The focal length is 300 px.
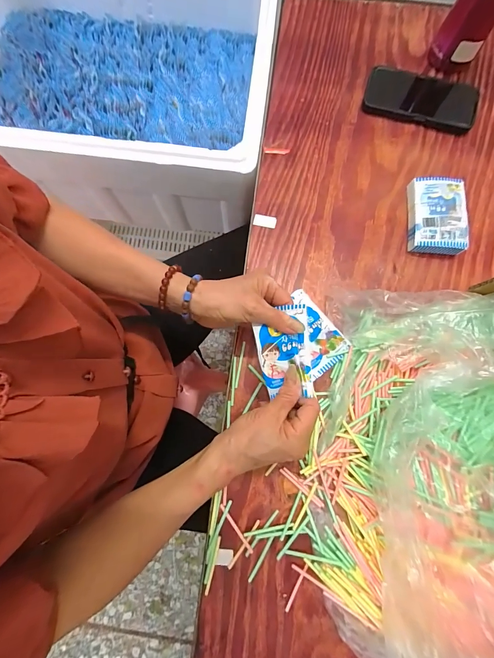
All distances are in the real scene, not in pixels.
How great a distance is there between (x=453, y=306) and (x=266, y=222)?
0.263 m

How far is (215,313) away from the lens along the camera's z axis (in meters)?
0.320

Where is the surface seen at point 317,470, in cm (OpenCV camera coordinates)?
(8.5, 17.0, 36.4)

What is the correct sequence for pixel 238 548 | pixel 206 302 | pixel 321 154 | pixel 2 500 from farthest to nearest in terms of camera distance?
pixel 321 154
pixel 238 548
pixel 206 302
pixel 2 500

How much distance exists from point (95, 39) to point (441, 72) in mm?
671

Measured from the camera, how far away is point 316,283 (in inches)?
16.64

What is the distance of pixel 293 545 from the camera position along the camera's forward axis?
0.361 m

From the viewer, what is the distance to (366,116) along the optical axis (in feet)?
1.563

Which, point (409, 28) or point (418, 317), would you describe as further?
point (409, 28)

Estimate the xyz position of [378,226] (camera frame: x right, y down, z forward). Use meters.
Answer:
(0.191, -0.149, 0.439)

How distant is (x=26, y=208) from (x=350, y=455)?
43.7cm

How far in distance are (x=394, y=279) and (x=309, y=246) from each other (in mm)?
128

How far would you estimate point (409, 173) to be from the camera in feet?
1.496

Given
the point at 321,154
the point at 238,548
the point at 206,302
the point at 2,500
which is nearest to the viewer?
the point at 2,500

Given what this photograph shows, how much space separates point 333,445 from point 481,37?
618 mm

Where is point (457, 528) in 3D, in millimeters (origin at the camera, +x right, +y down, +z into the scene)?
(214, 203, 309)

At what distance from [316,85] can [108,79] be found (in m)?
0.434

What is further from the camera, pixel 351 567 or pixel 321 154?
pixel 321 154

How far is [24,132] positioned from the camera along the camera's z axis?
456 millimetres

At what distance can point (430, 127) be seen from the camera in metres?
0.468

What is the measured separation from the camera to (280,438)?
0.942 ft

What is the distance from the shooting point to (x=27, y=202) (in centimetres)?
29.2

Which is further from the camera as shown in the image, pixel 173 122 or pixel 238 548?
pixel 173 122
